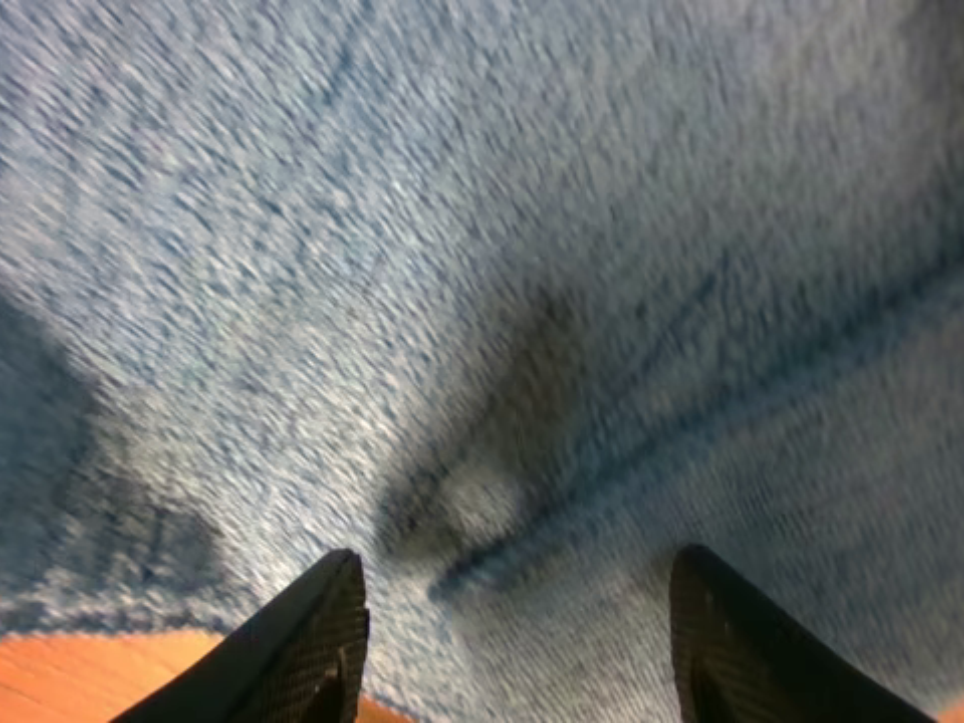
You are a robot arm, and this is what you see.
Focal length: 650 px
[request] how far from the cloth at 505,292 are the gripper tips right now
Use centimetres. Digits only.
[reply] 4.4
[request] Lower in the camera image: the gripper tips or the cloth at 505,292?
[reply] the gripper tips
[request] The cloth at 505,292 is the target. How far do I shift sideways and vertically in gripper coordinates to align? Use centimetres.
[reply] left by 0.1, up by 4.2
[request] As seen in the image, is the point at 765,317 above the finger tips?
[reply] yes
